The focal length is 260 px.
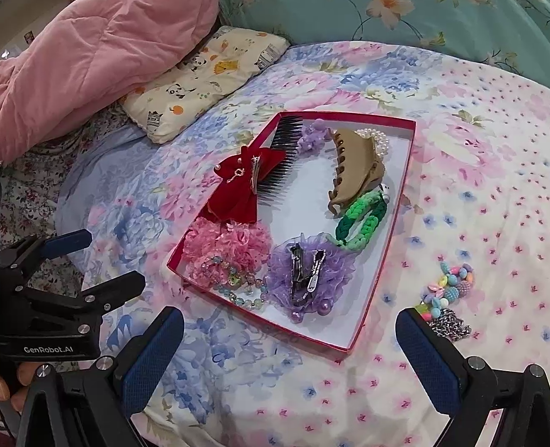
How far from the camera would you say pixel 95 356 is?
0.096 meters

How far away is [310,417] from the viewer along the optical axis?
0.162 meters

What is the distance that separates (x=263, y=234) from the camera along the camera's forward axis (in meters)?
0.258

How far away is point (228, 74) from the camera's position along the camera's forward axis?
0.572m

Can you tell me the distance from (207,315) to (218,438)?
0.430ft

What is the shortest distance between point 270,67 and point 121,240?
0.546 meters

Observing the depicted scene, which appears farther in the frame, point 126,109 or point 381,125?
point 126,109

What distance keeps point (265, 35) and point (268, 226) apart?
1.924 ft

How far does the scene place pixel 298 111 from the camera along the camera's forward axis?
36.5 cm

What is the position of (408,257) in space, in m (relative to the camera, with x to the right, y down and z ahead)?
(0.126, 0.031, 0.215)

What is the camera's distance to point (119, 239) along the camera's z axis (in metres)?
0.361

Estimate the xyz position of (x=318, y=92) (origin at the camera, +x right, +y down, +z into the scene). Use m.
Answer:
(0.080, -0.250, 0.434)

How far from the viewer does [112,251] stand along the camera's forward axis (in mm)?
343

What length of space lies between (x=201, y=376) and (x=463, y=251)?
289 millimetres

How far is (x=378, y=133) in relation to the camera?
302 millimetres

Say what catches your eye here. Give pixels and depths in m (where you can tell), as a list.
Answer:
- bead string [237, 286]
- red velvet bow [241, 189]: 0.274 m
- silver chain [451, 324]
- shallow red-rimmed box [381, 251]
- green braided band [362, 220]
- colourful bead bracelet [451, 282]

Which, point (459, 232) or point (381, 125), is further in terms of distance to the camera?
point (381, 125)

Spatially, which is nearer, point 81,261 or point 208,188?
point 208,188
